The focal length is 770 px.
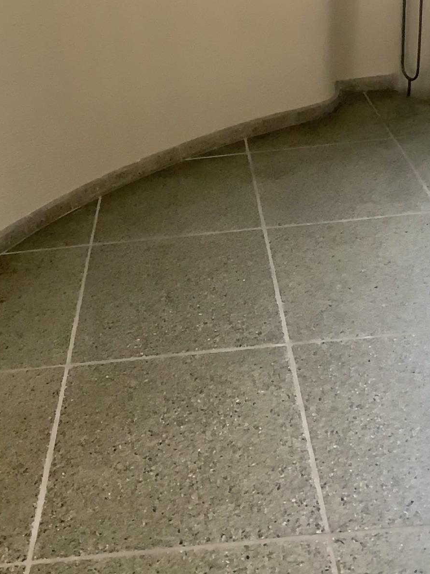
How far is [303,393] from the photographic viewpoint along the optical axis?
217cm

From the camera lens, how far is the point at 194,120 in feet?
11.7

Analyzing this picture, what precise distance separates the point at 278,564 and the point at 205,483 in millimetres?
289

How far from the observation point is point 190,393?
2.21m

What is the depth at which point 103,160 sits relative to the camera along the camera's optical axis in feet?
10.9

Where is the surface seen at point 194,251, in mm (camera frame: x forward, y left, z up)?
(2865, 77, 133)

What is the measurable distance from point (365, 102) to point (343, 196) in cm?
113

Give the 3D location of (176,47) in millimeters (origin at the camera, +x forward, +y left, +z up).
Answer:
(3331, 171, 1053)

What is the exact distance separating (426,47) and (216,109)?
125 centimetres

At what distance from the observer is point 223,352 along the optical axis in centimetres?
235

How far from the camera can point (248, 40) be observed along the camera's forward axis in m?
3.51

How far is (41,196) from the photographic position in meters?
3.11

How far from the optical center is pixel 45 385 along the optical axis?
2.29 meters

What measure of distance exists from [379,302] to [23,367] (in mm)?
1136

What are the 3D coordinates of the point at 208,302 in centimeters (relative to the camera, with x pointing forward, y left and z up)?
(258, 2, -5)

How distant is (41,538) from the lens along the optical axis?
1827 millimetres

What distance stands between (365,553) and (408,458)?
0.30 metres
